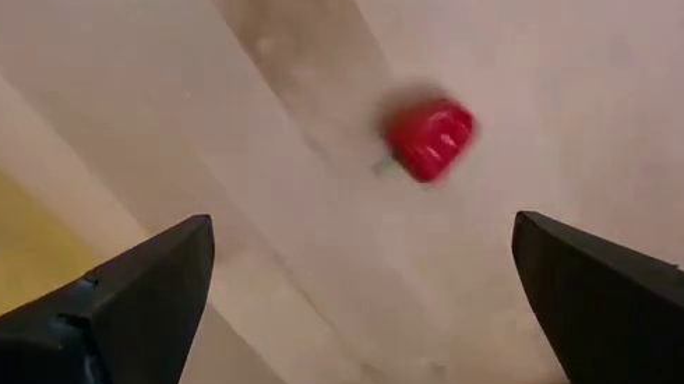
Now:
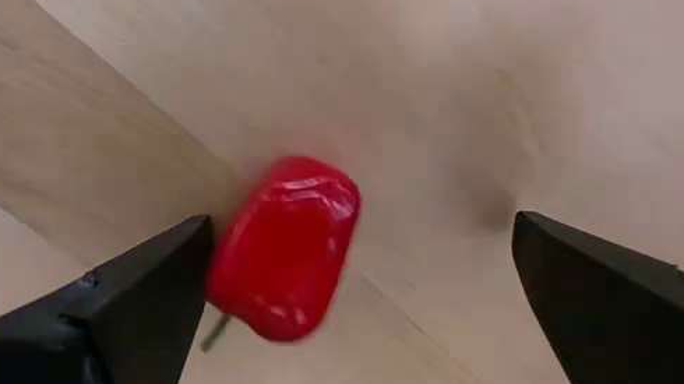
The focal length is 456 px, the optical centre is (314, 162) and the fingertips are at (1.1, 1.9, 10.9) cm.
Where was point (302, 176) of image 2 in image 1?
[446, 106]
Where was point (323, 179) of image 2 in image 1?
[455, 110]
